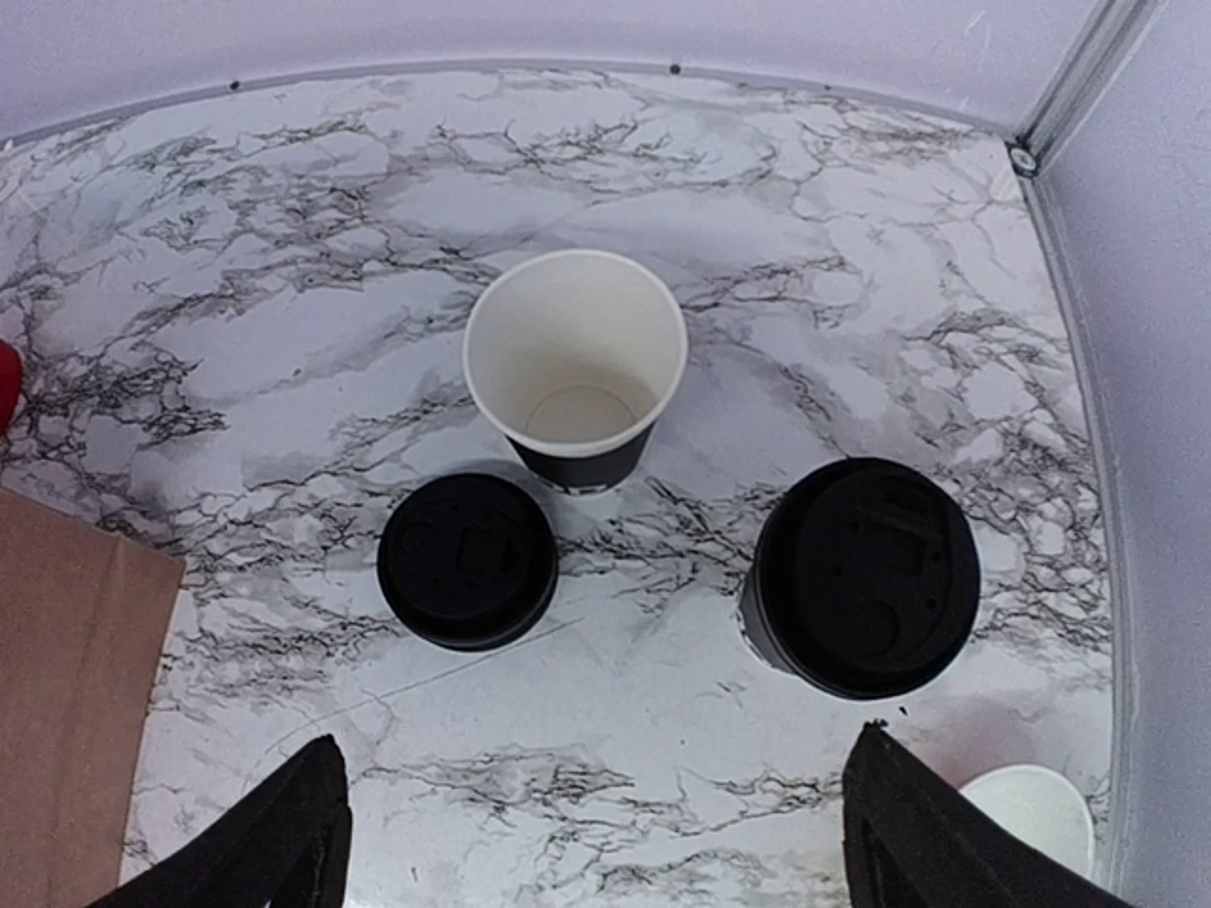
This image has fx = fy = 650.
To make space for a caption beside the loose black lid, away from the takeout coffee, should the image be padded on the left or right edge? Format: JSON -> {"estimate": "left"}
Asked which side of the loose black lid the takeout coffee is on, which answer would be the truth, right or left? Format: JSON -> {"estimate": "right"}
If two balls were rolled at equal speed straight from the camera, one to the loose black lid and one to the takeout coffee, which object would be hit first, the takeout coffee or the loose black lid? Format: JSON -> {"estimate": "the takeout coffee"}
Pulled directly away from the camera, would the takeout coffee lead the way ahead of the loose black lid? Format: JSON -> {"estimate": "no"}
